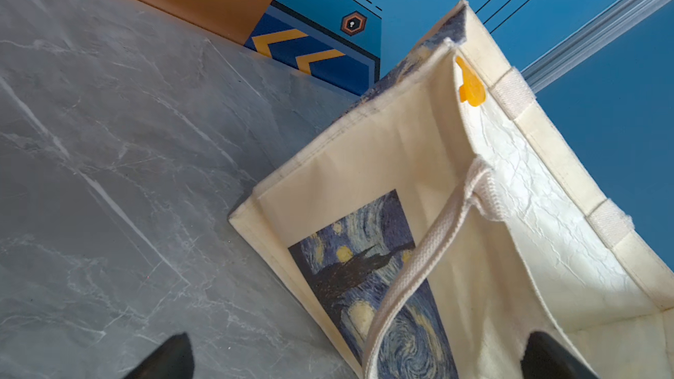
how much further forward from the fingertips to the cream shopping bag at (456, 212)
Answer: Roughly 9.5 cm.
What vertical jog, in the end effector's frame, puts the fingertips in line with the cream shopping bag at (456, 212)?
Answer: Down 2.4 cm.
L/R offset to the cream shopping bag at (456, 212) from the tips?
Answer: Right 5.2 cm.
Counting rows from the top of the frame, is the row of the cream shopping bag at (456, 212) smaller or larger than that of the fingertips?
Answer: Smaller.
